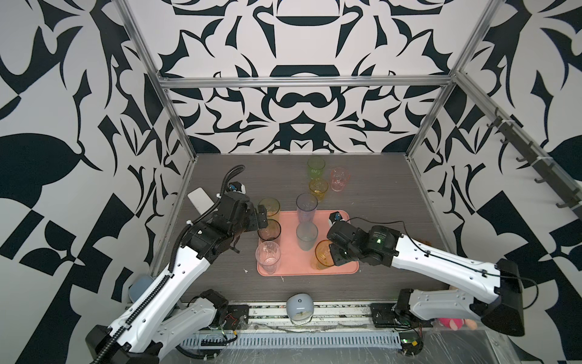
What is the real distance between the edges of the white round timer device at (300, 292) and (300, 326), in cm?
11.9
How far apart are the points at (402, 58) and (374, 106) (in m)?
0.22
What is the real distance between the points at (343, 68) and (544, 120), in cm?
64.1
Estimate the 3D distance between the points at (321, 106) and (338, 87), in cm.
12.0
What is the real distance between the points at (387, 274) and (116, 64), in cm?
117.3
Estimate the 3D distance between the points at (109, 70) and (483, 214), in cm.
133.9
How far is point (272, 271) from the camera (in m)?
0.83
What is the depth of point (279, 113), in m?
1.10
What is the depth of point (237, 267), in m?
0.87
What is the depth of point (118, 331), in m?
0.38
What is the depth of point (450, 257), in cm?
46.4
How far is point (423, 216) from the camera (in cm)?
101.3
